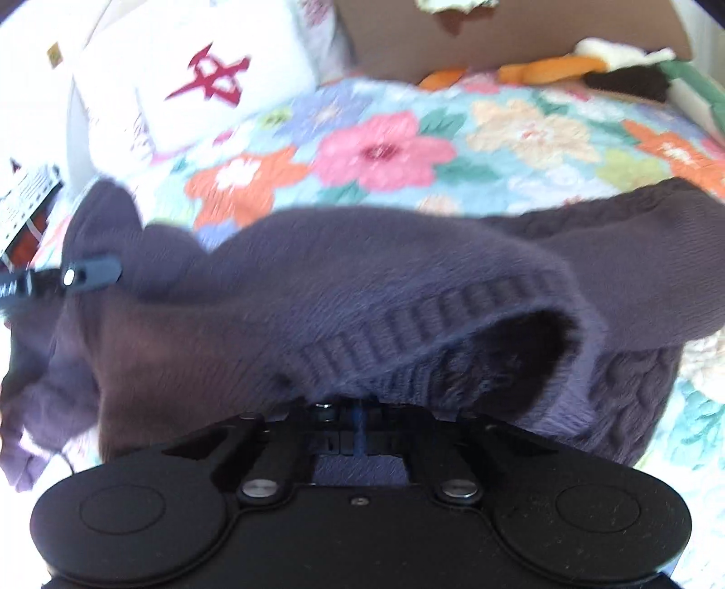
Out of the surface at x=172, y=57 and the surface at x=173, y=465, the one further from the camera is the surface at x=172, y=57.
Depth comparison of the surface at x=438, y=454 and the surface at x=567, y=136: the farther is the surface at x=567, y=136.
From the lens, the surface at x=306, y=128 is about 0.41 m away.
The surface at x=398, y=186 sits 0.30 m from the camera.
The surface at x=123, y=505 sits 0.04 m from the camera.
